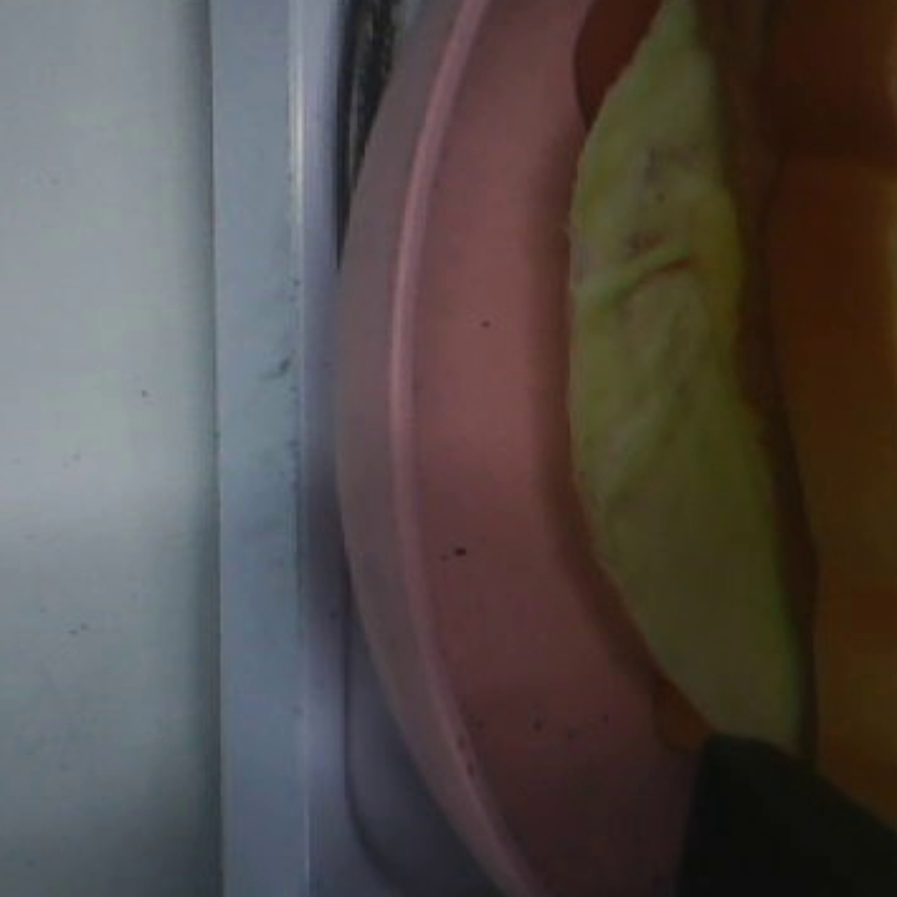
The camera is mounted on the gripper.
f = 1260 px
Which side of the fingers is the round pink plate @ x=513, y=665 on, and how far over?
Right 1.2 in.
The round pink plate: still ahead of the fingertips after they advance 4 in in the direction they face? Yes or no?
No.
